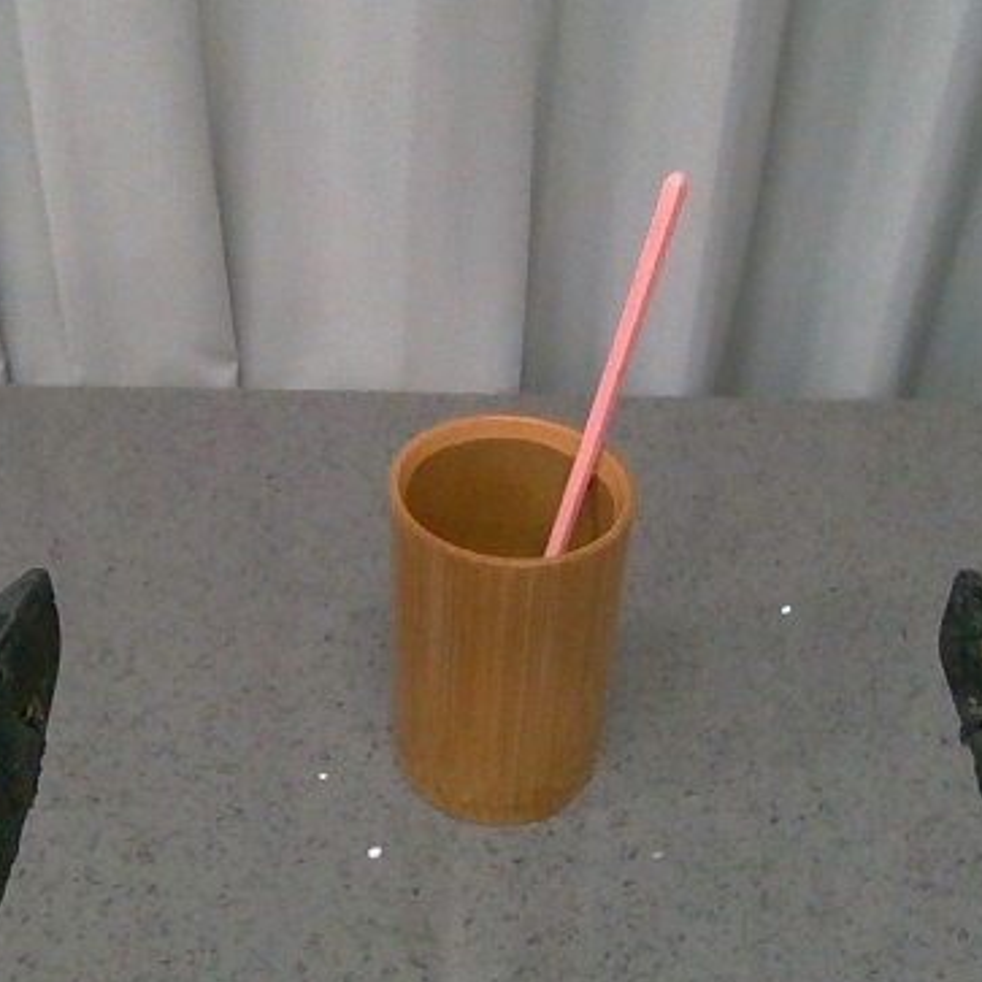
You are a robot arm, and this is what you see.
Question: Please state the horizontal and vertical adjustment that aligns the gripper's axis with the cup at x=507, y=634.
Answer: 2.9 cm to the right; 18.1 cm down

Question: would 10 cm of forward travel leave the gripper short of the cup at x=507, y=634
(yes/no)
Answer: yes

